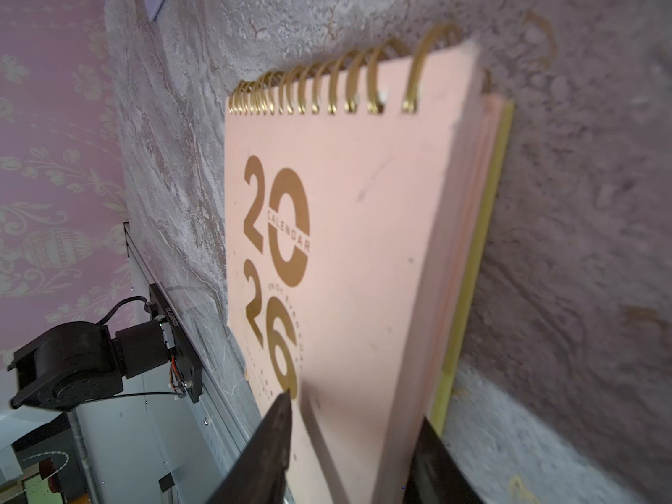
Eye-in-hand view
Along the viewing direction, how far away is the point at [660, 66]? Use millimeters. 62 millimeters
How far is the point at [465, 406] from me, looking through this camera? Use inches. 4.4 inches
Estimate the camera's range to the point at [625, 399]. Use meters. 0.077 meters
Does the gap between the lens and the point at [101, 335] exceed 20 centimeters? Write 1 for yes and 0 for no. 1
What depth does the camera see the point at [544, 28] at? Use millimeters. 75 millimeters
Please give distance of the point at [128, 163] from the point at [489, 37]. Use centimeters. 55.7 centimeters
